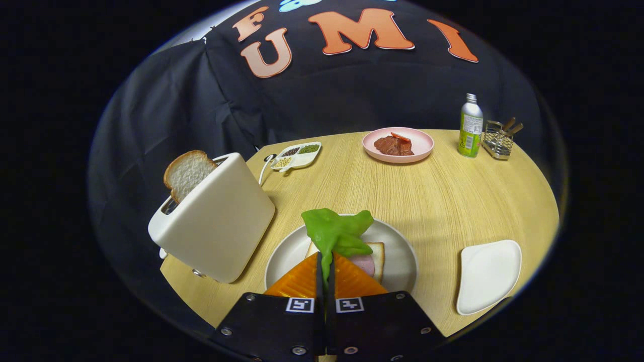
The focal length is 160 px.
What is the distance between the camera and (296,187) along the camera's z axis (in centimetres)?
39.5

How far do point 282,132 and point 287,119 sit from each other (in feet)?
0.369

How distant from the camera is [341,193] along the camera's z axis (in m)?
0.339

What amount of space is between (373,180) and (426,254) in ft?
0.693

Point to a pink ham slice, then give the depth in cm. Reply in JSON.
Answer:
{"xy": [363, 263], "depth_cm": 16.8}

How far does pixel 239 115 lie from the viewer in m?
0.801

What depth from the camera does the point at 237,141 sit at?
2.828ft

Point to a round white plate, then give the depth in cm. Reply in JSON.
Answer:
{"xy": [402, 251], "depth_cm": 18.0}

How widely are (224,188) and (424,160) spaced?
42.3 centimetres

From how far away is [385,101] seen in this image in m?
0.537

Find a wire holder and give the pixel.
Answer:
(498, 138)

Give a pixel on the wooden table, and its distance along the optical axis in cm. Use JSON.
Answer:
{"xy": [432, 196], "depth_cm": 26.1}

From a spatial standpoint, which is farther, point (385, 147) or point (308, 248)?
point (385, 147)

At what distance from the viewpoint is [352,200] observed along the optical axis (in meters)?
0.313

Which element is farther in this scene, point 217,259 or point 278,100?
point 278,100

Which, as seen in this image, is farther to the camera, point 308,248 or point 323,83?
point 323,83

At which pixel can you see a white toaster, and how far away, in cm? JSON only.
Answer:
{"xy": [216, 218], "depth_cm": 18.6}

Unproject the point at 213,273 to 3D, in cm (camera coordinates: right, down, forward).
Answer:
(-16.3, 14.1, 16.3)

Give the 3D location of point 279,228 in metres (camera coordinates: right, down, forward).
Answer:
(-0.088, 0.087, 0.294)

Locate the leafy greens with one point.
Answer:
[336,232]

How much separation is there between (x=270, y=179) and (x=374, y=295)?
44.8 cm

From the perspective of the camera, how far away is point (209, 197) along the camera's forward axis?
7.01 inches

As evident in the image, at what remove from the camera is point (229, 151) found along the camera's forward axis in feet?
2.761
